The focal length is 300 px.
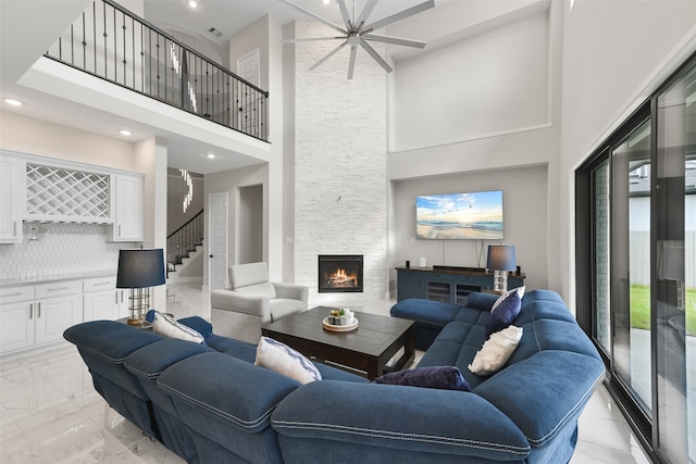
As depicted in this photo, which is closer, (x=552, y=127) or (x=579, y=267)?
(x=579, y=267)

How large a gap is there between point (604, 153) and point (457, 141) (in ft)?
9.46

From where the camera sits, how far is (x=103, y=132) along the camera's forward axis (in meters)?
4.27

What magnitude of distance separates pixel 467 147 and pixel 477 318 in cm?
348

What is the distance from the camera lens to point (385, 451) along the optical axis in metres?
0.95

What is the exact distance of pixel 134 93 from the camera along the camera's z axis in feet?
12.9

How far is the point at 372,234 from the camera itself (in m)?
6.20

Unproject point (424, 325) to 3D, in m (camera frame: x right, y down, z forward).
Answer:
(0.84, 1.02, 3.31)

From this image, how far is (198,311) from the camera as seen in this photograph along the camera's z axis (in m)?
5.30

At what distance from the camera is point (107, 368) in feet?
5.89

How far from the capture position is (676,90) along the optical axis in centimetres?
154

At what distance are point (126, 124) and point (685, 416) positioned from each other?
18.9 feet

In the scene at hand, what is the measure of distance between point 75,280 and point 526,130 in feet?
22.3

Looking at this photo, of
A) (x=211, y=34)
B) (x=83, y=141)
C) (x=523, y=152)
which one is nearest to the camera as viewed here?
(x=83, y=141)

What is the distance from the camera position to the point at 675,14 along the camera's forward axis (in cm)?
136

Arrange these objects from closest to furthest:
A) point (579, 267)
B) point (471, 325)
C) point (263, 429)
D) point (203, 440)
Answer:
point (263, 429), point (203, 440), point (471, 325), point (579, 267)

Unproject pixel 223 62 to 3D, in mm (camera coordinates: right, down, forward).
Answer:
(-3208, -4370, 7797)

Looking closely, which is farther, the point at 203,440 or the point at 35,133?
the point at 35,133

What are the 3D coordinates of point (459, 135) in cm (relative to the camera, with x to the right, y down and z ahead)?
(213, -185, 579)

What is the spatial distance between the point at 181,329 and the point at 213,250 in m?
5.31

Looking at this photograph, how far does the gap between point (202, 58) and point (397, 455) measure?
5791mm

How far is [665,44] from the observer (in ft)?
4.78

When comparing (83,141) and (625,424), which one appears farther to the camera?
(83,141)
